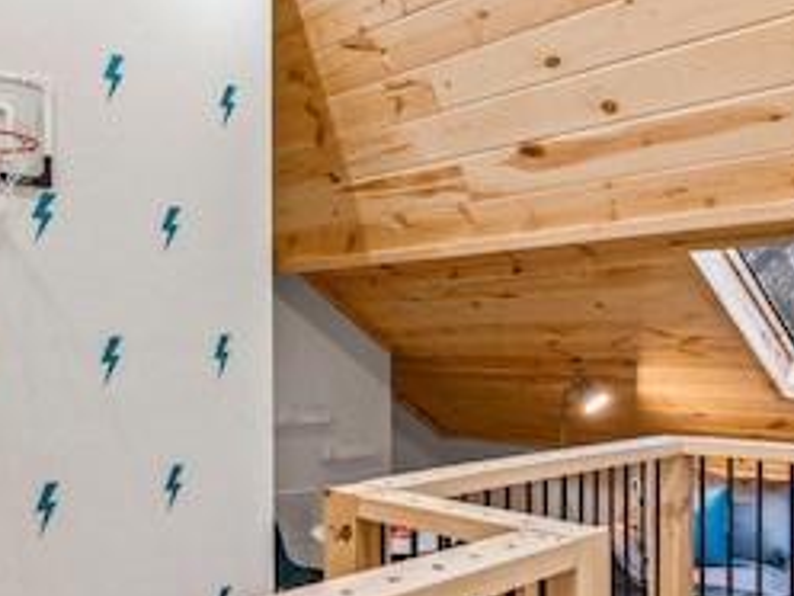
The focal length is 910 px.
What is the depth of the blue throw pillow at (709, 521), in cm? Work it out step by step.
Opposite edges: (712, 486), (712, 567)
Physical size ≈ 33.7 cm
Size in pixels = 567 − 486 = 81 px
Distance = focal length × physical size / size in pixels = 910 × 33.7 / 81 = 378.6 cm
